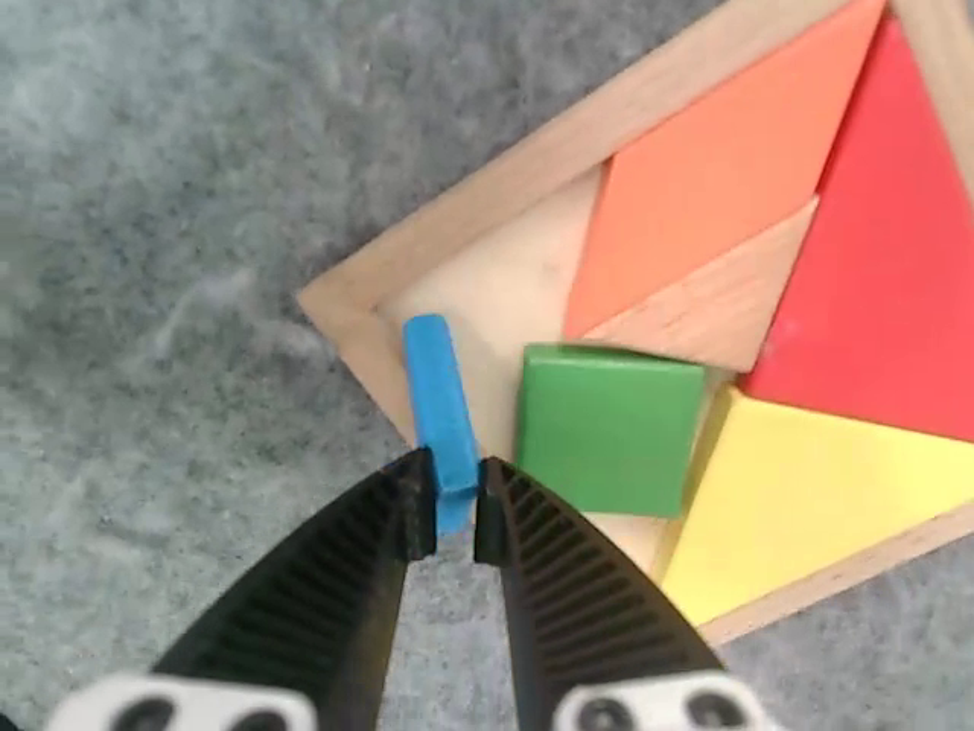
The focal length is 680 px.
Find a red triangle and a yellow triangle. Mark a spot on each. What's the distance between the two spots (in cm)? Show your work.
Red triangle: at (891, 259), depth: about 12.5 cm
Yellow triangle: at (822, 488), depth: about 14.4 cm
Gap in the image plane: about 4.5 cm
Depth gap = 14.4 - 12.5 = 1.9 cm
Total distance = sqrt(gap in the image plane^2 + depth gap^2) = sqrt(4.5^2 + 1.9^2) = 4.9 cm
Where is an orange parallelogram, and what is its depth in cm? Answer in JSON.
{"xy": [716, 174], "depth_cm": 12.0}
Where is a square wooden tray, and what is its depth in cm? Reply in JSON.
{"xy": [327, 299], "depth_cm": 13.3}
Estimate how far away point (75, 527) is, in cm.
15.3
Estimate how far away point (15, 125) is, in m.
0.12
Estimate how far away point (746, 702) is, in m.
0.07
